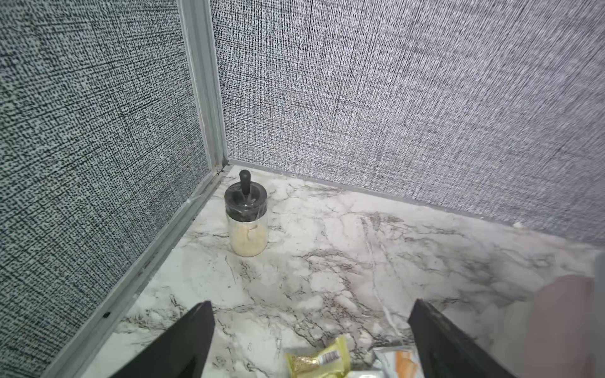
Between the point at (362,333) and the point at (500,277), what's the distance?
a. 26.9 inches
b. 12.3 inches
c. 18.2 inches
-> b
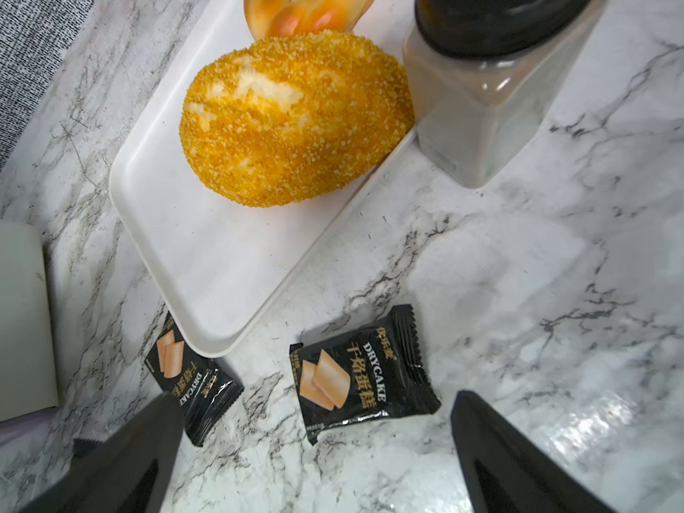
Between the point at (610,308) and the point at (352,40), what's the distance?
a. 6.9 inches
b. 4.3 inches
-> a
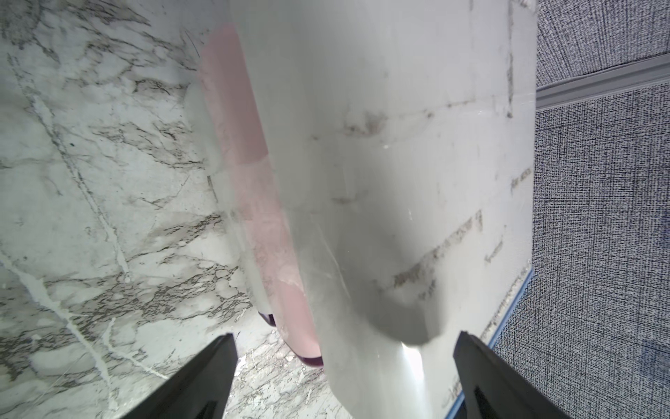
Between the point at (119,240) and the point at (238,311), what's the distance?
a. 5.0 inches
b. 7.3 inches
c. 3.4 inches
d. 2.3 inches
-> a
